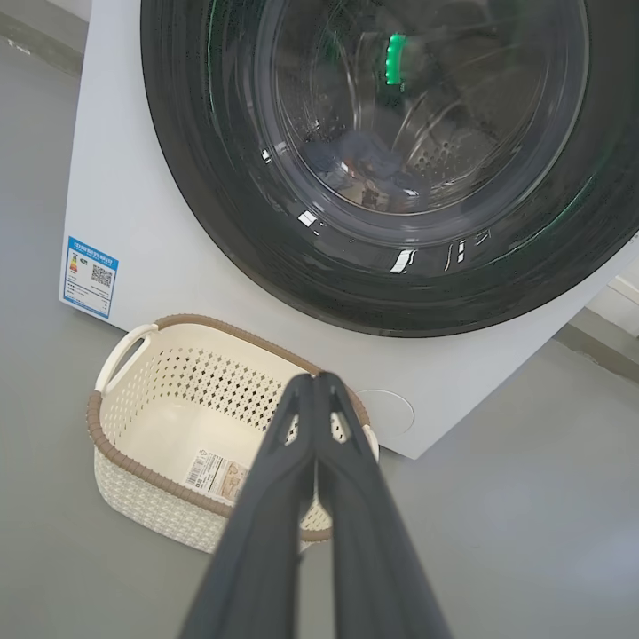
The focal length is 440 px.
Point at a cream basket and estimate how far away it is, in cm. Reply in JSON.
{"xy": [151, 444], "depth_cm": 51.6}
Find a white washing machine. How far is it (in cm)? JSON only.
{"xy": [132, 178], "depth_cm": 46.2}
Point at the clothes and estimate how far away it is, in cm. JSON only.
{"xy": [372, 173], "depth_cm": 45.8}
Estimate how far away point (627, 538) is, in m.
0.804
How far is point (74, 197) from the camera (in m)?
0.489
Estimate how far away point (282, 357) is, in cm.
54.3
